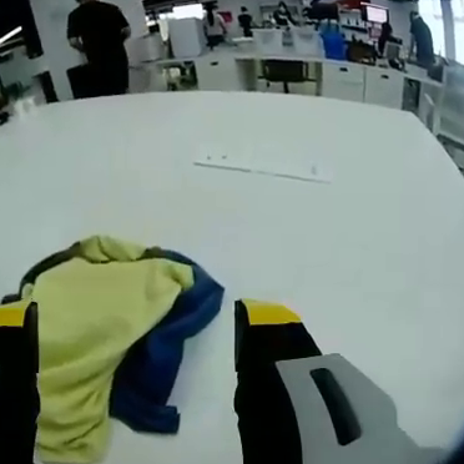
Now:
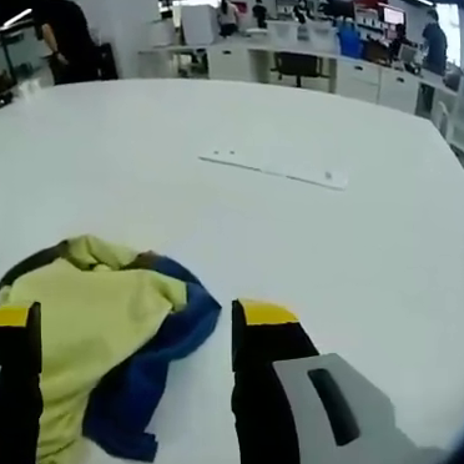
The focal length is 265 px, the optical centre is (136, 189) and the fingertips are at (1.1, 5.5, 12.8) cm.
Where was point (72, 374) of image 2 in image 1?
[95, 354]
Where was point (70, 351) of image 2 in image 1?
[91, 333]
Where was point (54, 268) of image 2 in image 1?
[71, 265]
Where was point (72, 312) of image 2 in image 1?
[93, 298]
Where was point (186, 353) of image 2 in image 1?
[196, 331]
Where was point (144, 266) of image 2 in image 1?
[153, 256]
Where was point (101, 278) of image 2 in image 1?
[117, 268]
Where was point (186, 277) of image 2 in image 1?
[191, 263]
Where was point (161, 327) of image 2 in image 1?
[174, 305]
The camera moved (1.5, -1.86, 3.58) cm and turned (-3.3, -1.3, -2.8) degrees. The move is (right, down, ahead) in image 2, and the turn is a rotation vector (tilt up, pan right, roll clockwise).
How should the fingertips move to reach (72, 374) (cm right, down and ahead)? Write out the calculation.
Same point in image 1: (95, 354)
Lens distortion: too large to triangulate
Depth: about 17.0 cm
Right of the camera: about -5.1 cm
Down from the camera: about 14.9 cm
From the fingertips = (right, down, depth) - fingertips = (-5.1, 14.9, 17.0) - (1.1, 5.5, 12.8) = (-6.2, 9.4, 4.2) cm
Would closing now pinch that exact spot? no
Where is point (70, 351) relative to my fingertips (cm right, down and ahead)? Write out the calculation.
Same point in image 1: (91, 333)
Lens distortion: too large to triangulate
Depth: about 18.7 cm
Right of the camera: about -5.5 cm
Down from the camera: about 13.6 cm
From the fingertips = (right, down, depth) - fingertips = (-5.5, 13.6, 18.7) - (1.1, 5.5, 12.8) = (-6.6, 8.1, 5.9) cm
Would closing now pinch that exact spot? no
